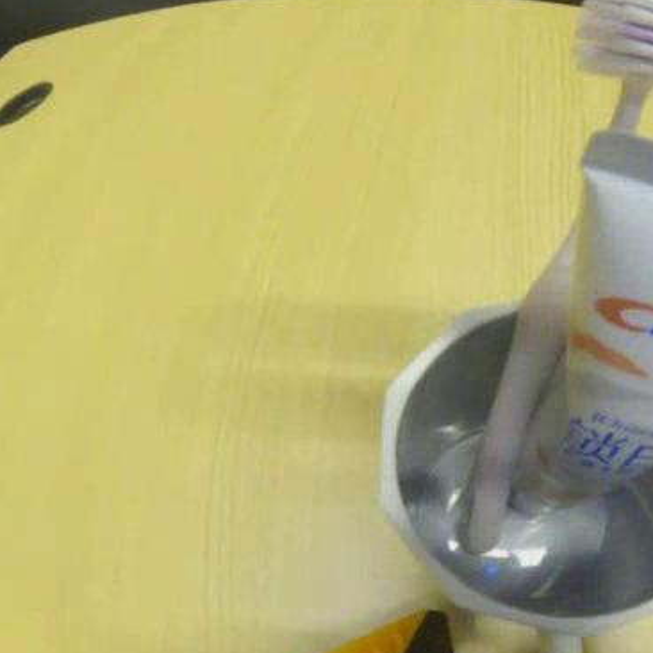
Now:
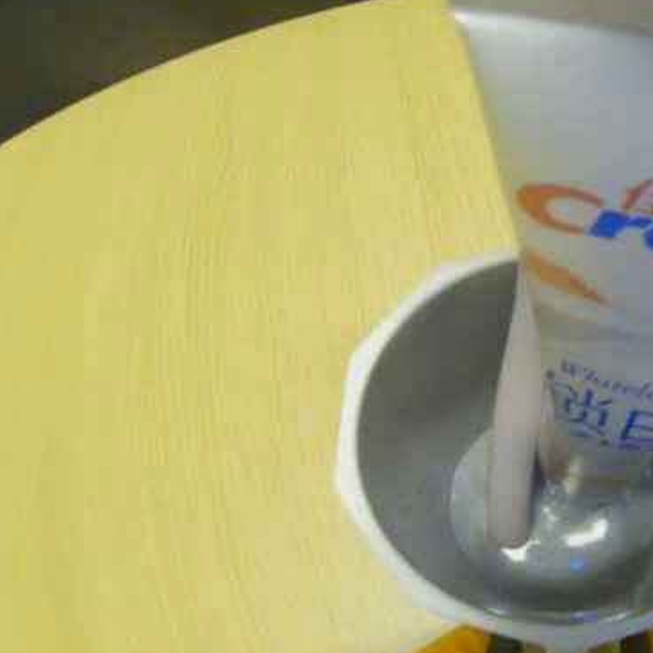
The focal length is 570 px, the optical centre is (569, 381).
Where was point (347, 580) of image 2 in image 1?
out of view
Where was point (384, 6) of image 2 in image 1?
out of view
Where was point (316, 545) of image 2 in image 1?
out of view
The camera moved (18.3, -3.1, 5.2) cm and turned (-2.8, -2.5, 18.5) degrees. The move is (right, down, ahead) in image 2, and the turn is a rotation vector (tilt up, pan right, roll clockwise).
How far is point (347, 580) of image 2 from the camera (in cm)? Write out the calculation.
Same point in image 1: out of view, so can't triangulate
Depth by eye ~ 17.6 cm
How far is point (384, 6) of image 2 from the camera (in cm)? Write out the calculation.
Same point in image 1: out of view, so can't triangulate
Depth by eye ~ 33.7 cm
